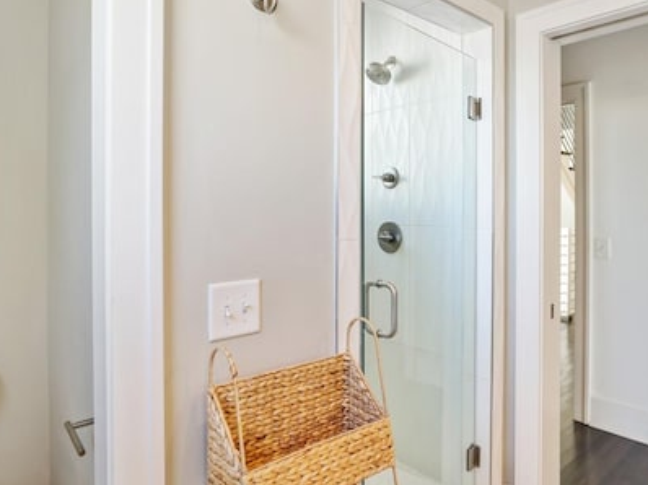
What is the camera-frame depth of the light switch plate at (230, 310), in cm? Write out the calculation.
Opposite edges: (234, 280), (234, 338)
True size across the line of sight ≈ 13.8 cm
Size in the image = 338 - 280 = 58 px
Focal length ≈ 450 px
Depth = focal length * true size / size in the image = 450 * 13.8 / 58 = 107.1 cm
